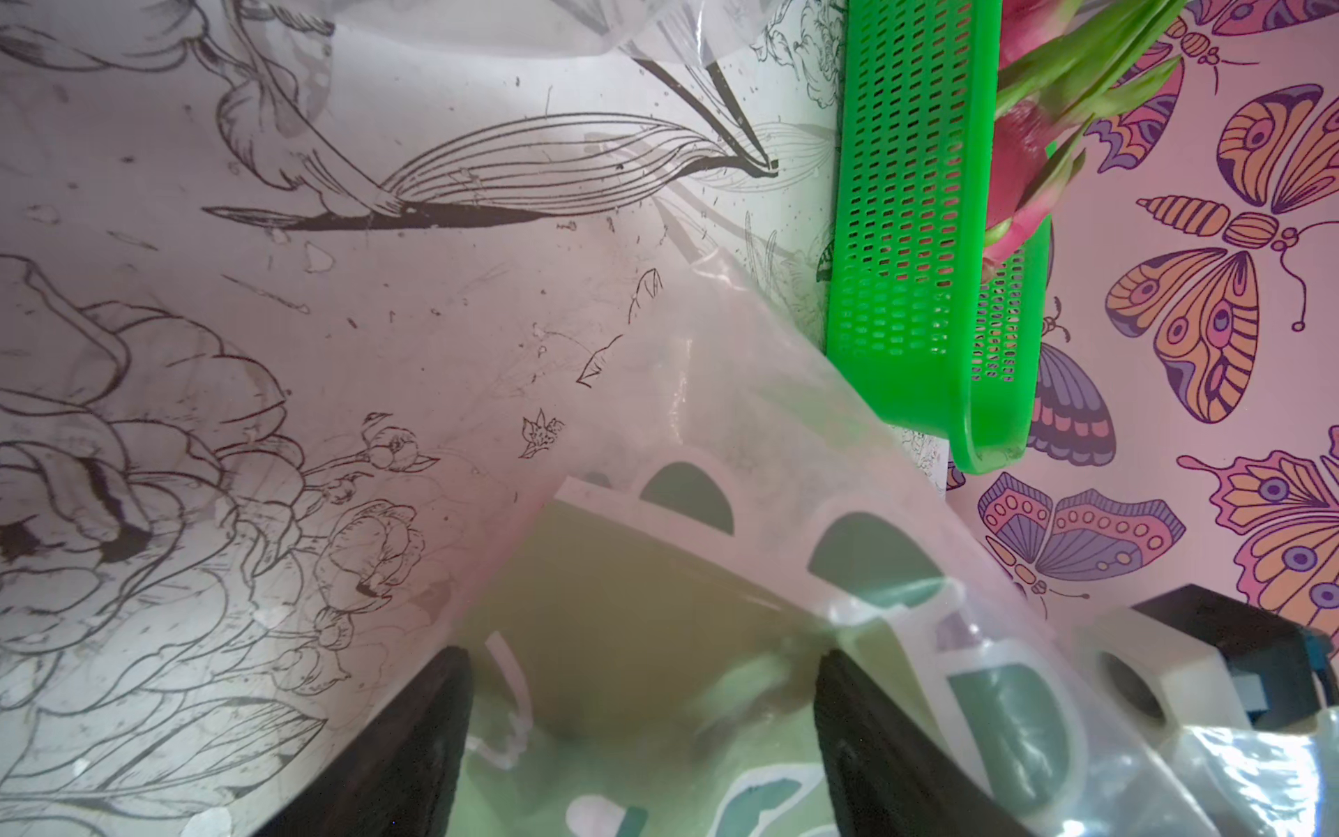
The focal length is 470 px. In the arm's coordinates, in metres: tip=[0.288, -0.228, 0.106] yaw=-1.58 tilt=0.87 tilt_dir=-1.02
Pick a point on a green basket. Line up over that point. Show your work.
Green basket: pixel (932, 338)
Going straight down, the gripper lands at: (454, 558)
Error right in the image ≈ 0.242 m
Error up in the image ≈ 0.080 m
Image right, in the arm's axes = (cos(yaw), sin(yaw)) = (cos(-1.58), sin(-1.58)) = (-0.009, -1.000)
Image up, in the arm's axes = (-sin(yaw), cos(yaw)) = (1.000, -0.009)
Move = error right × image right + error up × image up = 0.242 × (-0.009, -1.000) + 0.080 × (1.000, -0.009) = (0.078, -0.243) m
New position = tip + move = (0.288, -0.228) + (0.078, -0.243) = (0.366, -0.471) m
Distance to move = √(0.078² + (-0.243)²) = 0.255 m
Already lined up (within 0.02 m)? 0.255 ≥ 0.02, so no
